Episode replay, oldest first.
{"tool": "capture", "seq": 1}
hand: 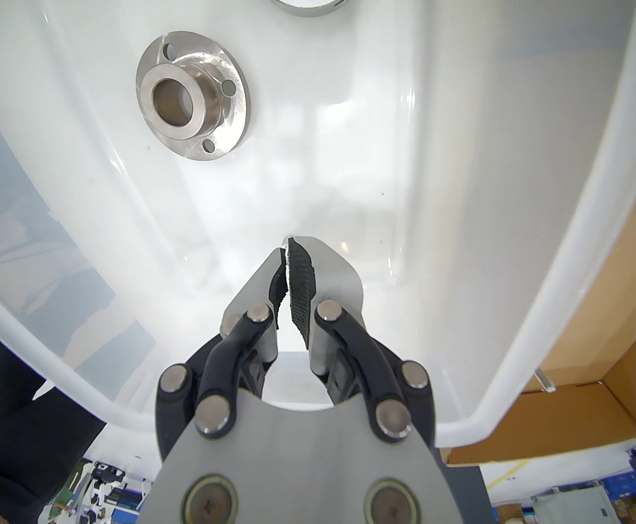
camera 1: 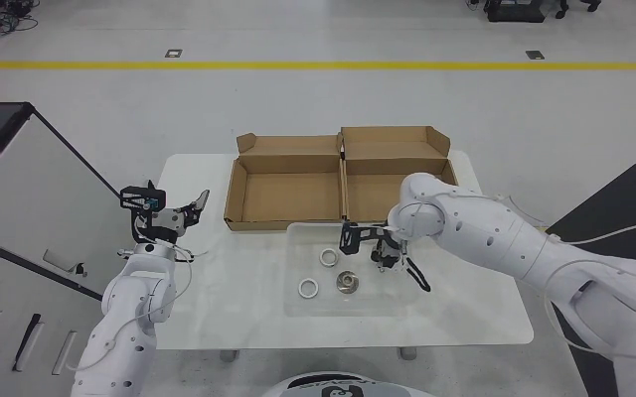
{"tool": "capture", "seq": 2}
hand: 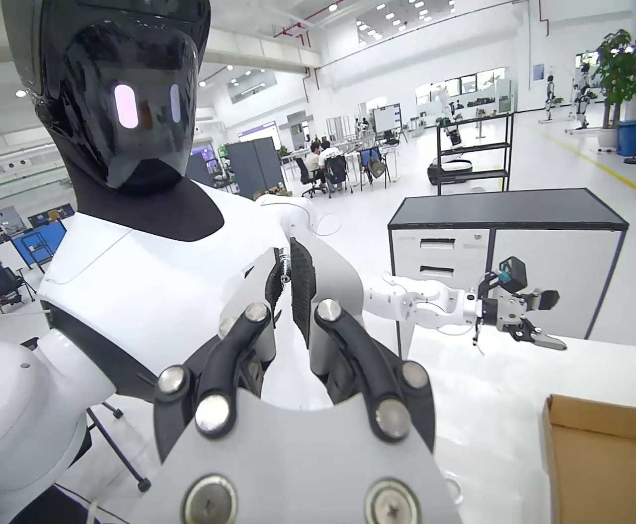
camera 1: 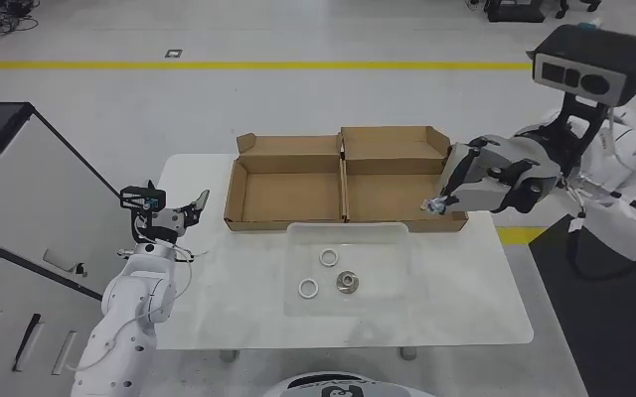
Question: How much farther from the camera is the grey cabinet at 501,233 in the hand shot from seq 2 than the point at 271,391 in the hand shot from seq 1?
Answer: 633 mm

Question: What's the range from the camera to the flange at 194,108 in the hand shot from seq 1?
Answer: 101 mm

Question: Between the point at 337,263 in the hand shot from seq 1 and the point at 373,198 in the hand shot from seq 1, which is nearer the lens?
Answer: The point at 337,263 in the hand shot from seq 1

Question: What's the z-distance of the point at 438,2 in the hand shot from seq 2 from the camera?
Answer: 4543 mm

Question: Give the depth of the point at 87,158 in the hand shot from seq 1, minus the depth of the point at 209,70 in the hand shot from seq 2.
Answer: -4960 mm

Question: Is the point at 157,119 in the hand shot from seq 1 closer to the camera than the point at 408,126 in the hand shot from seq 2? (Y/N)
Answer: Y

